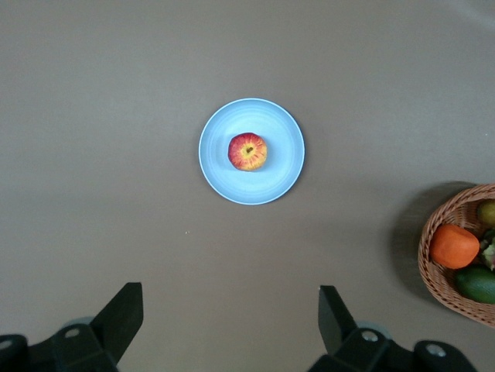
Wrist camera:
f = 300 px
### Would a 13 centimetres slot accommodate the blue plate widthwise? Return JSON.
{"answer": false}

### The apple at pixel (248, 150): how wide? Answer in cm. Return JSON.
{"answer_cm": 6.7}

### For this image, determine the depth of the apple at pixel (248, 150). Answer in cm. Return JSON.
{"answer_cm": 52.2}

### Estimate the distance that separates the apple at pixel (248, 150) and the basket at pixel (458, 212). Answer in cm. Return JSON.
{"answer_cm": 40.8}

